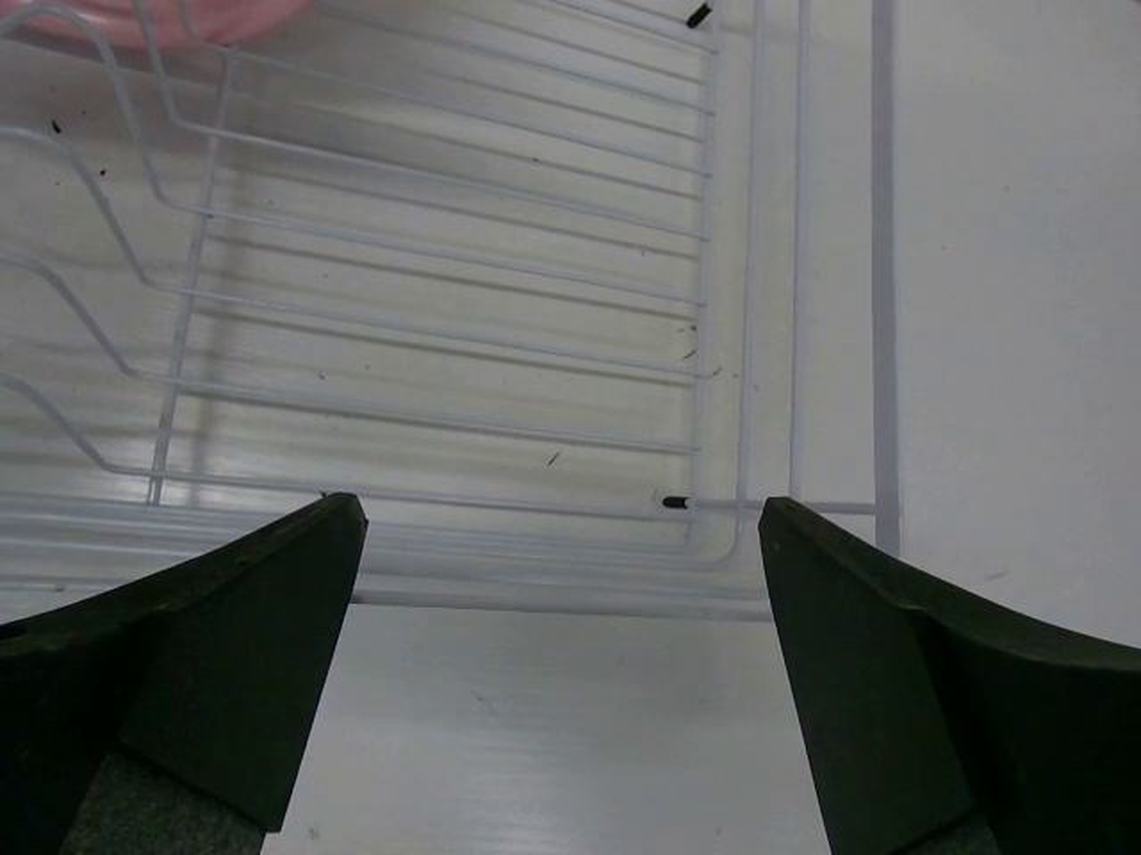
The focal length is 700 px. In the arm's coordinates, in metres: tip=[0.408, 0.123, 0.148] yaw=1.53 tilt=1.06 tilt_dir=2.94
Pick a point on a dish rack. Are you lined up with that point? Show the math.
Dish rack: pixel (446, 268)
Going straight down, the gripper lands at: (480, 526)
Error right in the picture ~ -0.017 m
Error up in the picture ~ 0.103 m
Picture right, in the arm's axes = (cos(yaw), sin(yaw)) = (cos(1.53), sin(1.53)) = (0.041, 0.999)
Picture up, in the arm's axes = (-sin(yaw), cos(yaw)) = (-0.999, 0.041)
Move = error right * picture right + error up * picture up = -0.017 * (0.041, 0.999) + 0.103 * (-0.999, 0.041) = (-0.104, -0.013) m
Goal = tip + move = (0.408, 0.123) + (-0.104, -0.013) = (0.304, 0.110) m
Distance to move = sqrt((-0.104)**2 + (-0.013)**2) = 0.105 m
Lined up (within 0.02 m)? 0.105 >= 0.02, so no
